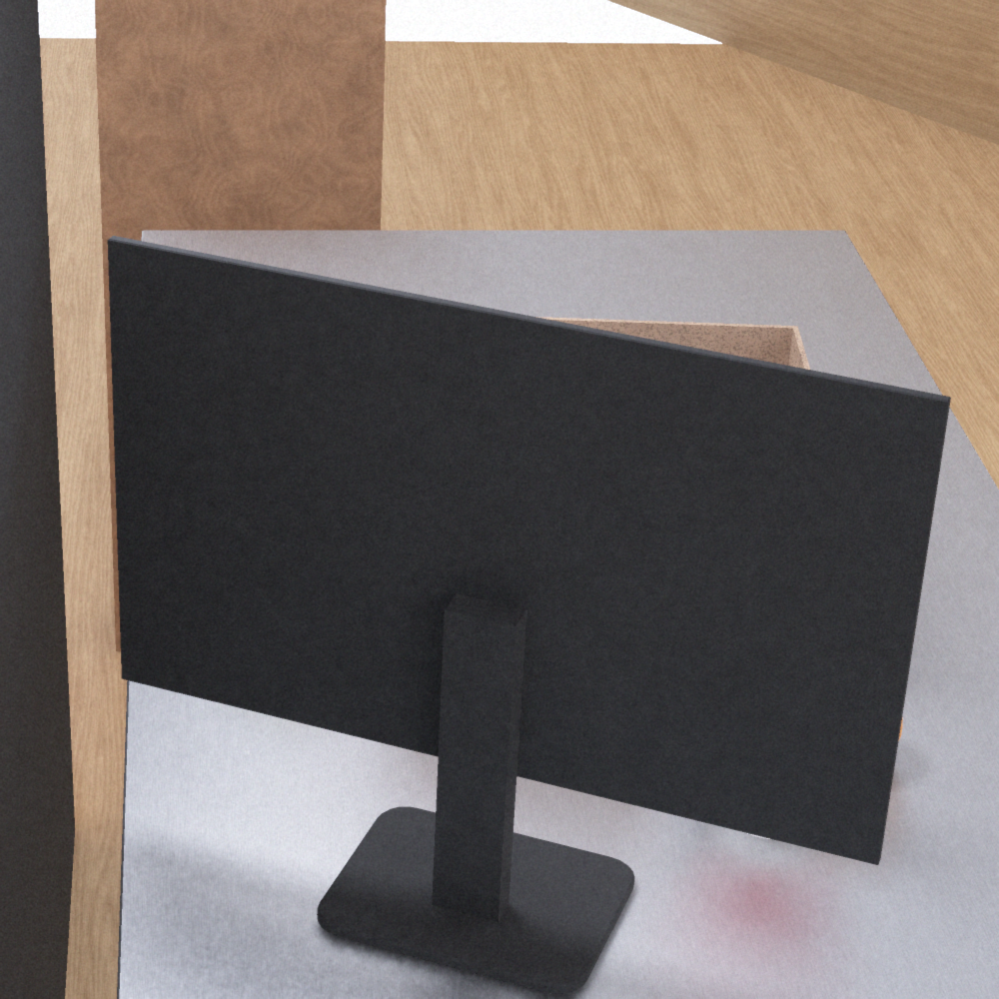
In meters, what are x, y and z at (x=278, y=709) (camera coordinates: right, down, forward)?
(-0.172, 0.164, 1.925)

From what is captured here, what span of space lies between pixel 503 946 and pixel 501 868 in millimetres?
59

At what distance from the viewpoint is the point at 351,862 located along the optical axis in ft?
6.46

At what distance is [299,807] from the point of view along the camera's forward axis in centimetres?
204.6

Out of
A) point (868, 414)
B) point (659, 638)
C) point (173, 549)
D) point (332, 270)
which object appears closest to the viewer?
point (868, 414)

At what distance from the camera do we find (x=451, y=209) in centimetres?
559.8

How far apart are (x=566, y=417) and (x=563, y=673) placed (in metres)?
0.21

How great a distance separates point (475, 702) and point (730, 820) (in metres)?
0.21

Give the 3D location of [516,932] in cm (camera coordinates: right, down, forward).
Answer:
(1.3, 33.3, 190.2)

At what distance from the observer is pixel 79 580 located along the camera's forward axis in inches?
162.08

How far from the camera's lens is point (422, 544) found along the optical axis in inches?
71.22

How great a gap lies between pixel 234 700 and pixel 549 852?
284 mm

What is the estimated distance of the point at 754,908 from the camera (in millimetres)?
1958

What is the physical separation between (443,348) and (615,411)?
130 mm

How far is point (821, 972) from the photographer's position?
189.3 centimetres

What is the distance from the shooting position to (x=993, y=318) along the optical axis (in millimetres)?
5218

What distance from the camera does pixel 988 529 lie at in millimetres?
2513

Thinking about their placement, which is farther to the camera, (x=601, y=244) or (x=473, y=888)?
(x=601, y=244)

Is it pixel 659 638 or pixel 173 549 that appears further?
pixel 173 549

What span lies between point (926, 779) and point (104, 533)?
93.80 inches

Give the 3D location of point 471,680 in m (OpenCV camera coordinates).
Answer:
(-0.021, 0.133, 1.816)

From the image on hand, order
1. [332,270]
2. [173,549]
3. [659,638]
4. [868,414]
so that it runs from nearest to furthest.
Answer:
[868,414] → [659,638] → [173,549] → [332,270]
